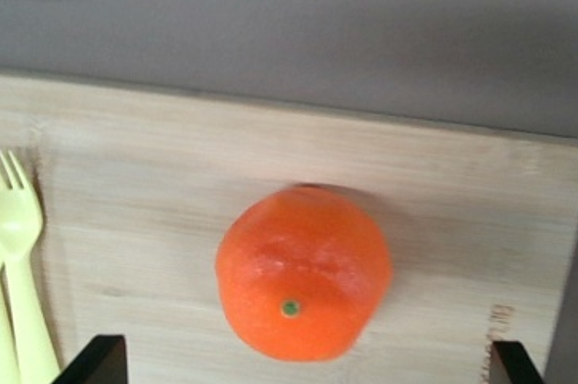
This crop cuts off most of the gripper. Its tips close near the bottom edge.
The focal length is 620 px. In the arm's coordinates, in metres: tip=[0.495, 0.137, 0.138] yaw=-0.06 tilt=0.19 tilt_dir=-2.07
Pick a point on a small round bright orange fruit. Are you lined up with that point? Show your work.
Small round bright orange fruit: pixel (305, 273)
Spot straight below the gripper: (339, 241)
Error right in the image ≈ -0.013 m
Error up in the image ≈ -0.010 m
Image right, in the arm's axes = (cos(yaw), sin(yaw)) = (cos(-0.06), sin(-0.06)) = (0.998, -0.060)
Image up, in the arm's axes = (-sin(yaw), cos(yaw)) = (0.060, 0.998)
Move = error right × image right + error up × image up = -0.013 × (0.998, -0.060) + (-0.010) × (0.060, 0.998) = (-0.014, -0.009) m
New position = tip + move = (0.495, 0.137) + (-0.014, -0.009) = (0.481, 0.128) m
Length of the move = √((-0.014)² + (-0.009)²) = 0.017 m
Lined up (within 0.02 m)? 0.017 < 0.02, so yes
